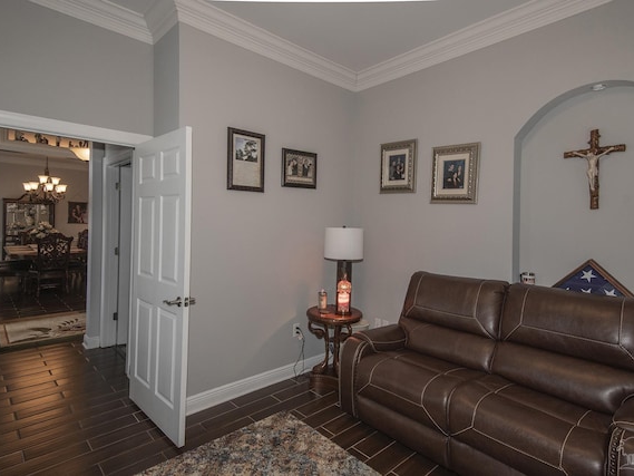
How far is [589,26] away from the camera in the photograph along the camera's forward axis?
2.47 metres

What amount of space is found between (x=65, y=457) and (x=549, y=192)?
3810 millimetres

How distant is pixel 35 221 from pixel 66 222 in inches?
25.1

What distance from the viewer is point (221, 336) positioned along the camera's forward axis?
305 centimetres

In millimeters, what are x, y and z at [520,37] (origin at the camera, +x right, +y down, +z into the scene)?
(1566, -1540, 2788)

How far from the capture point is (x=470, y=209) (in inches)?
121

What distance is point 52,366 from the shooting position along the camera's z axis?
366 centimetres

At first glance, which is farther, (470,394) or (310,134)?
(310,134)

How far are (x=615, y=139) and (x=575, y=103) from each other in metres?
0.40

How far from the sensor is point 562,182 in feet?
9.14

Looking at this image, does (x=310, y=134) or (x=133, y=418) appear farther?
(x=310, y=134)

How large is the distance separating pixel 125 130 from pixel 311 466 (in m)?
2.77

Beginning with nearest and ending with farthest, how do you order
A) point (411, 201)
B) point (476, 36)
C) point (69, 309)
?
point (476, 36), point (411, 201), point (69, 309)

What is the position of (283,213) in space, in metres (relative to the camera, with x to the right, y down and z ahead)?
(-0.31, -0.23, 3.45)

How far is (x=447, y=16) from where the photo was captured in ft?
9.14

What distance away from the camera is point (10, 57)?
2433 mm

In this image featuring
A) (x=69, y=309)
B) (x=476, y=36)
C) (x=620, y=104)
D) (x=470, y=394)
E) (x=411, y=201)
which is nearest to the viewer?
(x=470, y=394)

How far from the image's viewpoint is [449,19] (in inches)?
112

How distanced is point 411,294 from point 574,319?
1.16 meters

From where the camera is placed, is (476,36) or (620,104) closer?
(620,104)

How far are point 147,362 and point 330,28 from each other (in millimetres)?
2973

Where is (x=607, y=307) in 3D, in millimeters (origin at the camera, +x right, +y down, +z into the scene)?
(1678, 398, 2084)

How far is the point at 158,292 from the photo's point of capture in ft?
8.56
